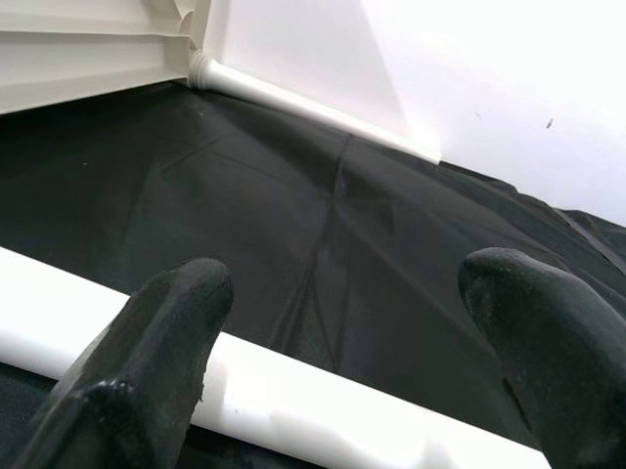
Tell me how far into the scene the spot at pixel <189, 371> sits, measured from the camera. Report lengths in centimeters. 7.4
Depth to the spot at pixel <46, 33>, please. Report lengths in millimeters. 299
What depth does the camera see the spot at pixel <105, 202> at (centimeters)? 22.2
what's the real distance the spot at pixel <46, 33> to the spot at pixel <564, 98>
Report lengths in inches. 24.6
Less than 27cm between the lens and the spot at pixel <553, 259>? nope
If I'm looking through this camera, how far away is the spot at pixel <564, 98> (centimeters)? 56.0
